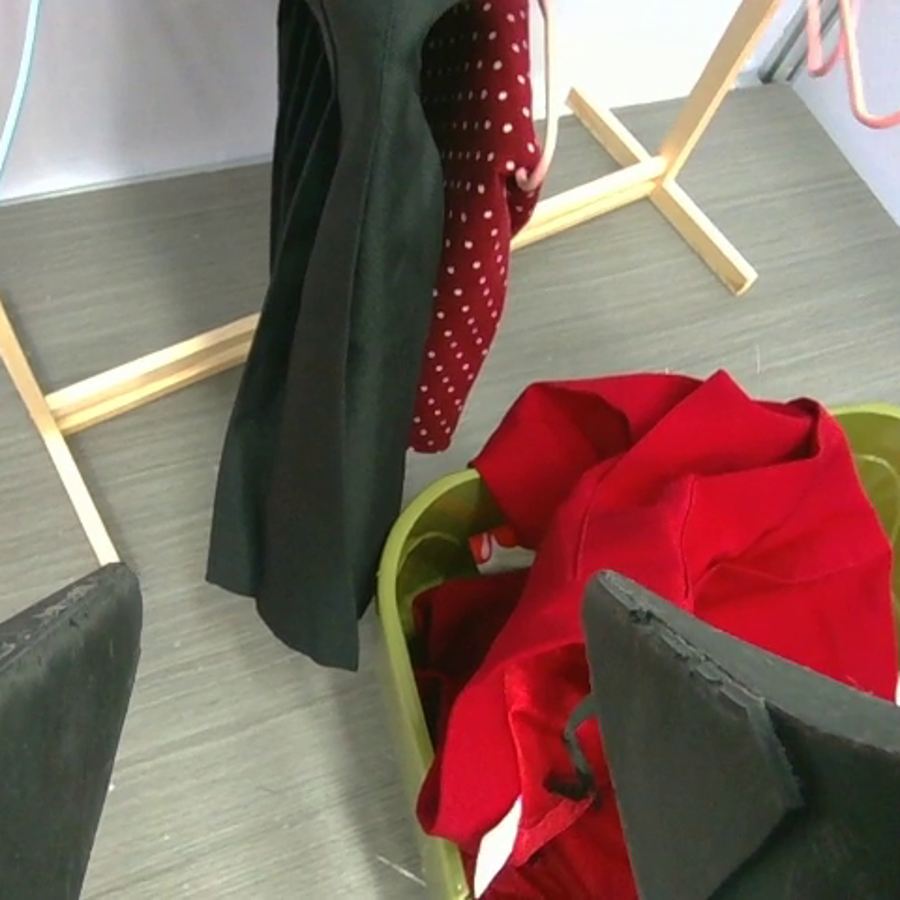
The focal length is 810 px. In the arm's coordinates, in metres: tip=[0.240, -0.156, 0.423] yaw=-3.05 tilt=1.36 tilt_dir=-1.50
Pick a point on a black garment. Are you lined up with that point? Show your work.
Black garment: at (321, 420)
Spot straight below the gripper: (283, 783)
Gap right in the image ≈ -0.001 m
Gap up in the image ≈ 0.098 m
Image right, in the arm's axes = (cos(yaw), sin(yaw)) = (cos(-3.05), sin(-3.05)) = (-0.996, -0.091)
Image up, in the arm's axes = (-sin(yaw), cos(yaw)) = (0.091, -0.996)
Move = gap right × image right + gap up × image up = -0.001 × (-0.996, -0.091) + 0.098 × (0.091, -0.996) = (0.010, -0.098) m
New position = tip + move = (0.240, -0.156) + (0.010, -0.098) = (0.250, -0.254) m
Distance to move = √(0.010² + (-0.098)²) = 0.099 m
Lined up (within 0.02 m)? 0.099 ≥ 0.02, so no
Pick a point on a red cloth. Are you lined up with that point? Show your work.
Red cloth: at (674, 482)
Spot straight below the gripper: (283, 783)
Gap right in the image ≈ 0.160 m
Gap up in the image ≈ 0.104 m
Image right, in the arm's axes = (cos(yaw), sin(yaw)) = (cos(-3.05), sin(-3.05)) = (-0.996, -0.091)
Image up, in the arm's axes = (-sin(yaw), cos(yaw)) = (0.091, -0.996)
Move = gap right × image right + gap up × image up = 0.160 × (-0.996, -0.091) + 0.104 × (0.091, -0.996) = (-0.150, -0.118) m
New position = tip + move = (0.240, -0.156) + (-0.150, -0.118) = (0.090, -0.274) m
Distance to move = √((-0.150)² + (-0.118)²) = 0.191 m
Lined up (within 0.02 m)? 0.191 ≥ 0.02, so no
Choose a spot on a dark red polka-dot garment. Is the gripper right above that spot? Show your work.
Dark red polka-dot garment: at (475, 51)
Spot straight below the gripper: (283, 783)
Gap right in the image ≈ 0.054 m
Gap up in the image ≈ 0.248 m
Image right, in the arm's axes = (cos(yaw), sin(yaw)) = (cos(-3.05), sin(-3.05)) = (-0.996, -0.091)
Image up, in the arm's axes = (-sin(yaw), cos(yaw)) = (0.091, -0.996)
Move = gap right × image right + gap up × image up = 0.054 × (-0.996, -0.091) + 0.248 × (0.091, -0.996) = (-0.031, -0.252) m
New position = tip + move = (0.240, -0.156) + (-0.031, -0.252) = (0.209, -0.408) m
Distance to move = √((-0.031)² + (-0.252)²) = 0.254 m
Lined up (within 0.02 m)? 0.254 ≥ 0.02, so no
